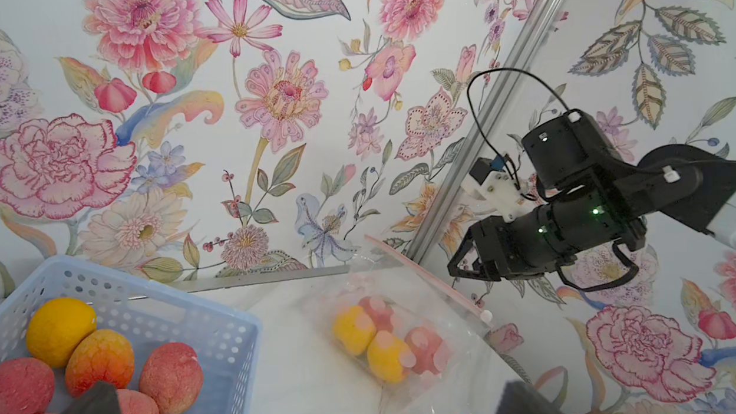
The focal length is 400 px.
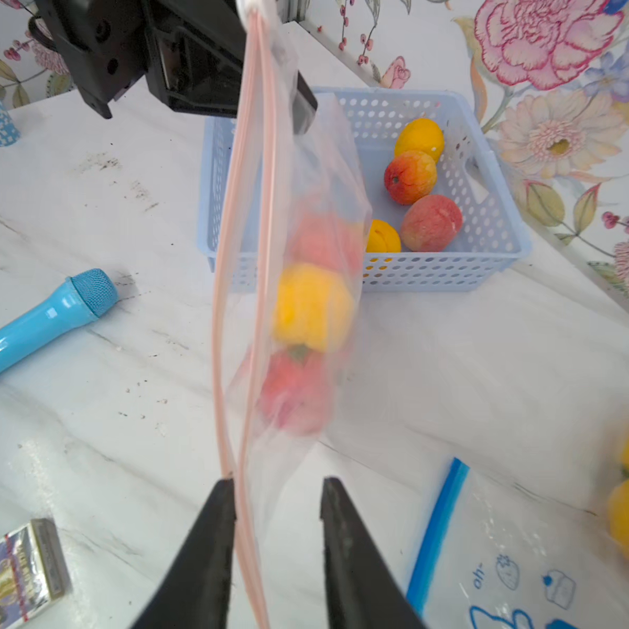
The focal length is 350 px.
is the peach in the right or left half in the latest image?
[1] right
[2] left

1

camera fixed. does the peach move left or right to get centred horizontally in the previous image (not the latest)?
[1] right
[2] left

1

